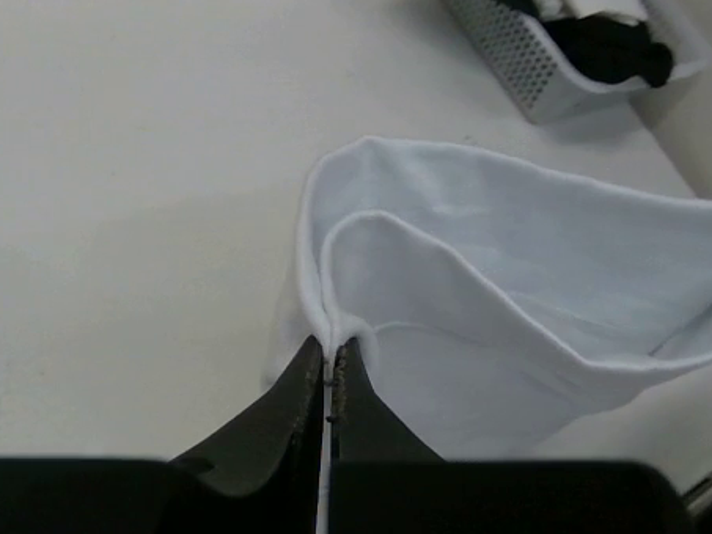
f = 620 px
Is the point at [250, 107] located more distant from the camera compared to the point at [604, 332]?
A. No
B. Yes
B.
Please tell me the depth of the point at [381, 95] as seen from the camera.
A. 9.9cm
B. 18.7cm
C. 66.8cm
D. 35.4cm
C.
Less than 40cm between the lens and the point at [640, 412]?
A. No
B. Yes
A.
Checking: how far is the point at [85, 181] from my camera right now?
A. 32.5cm
B. 49.8cm
B.
